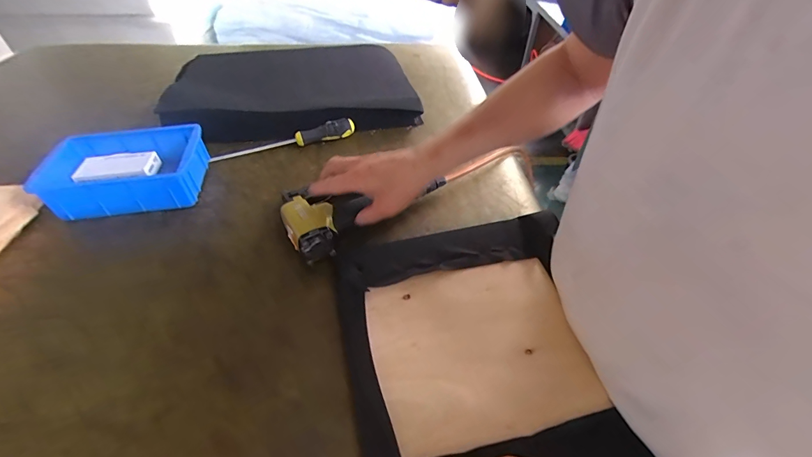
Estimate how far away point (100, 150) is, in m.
0.504
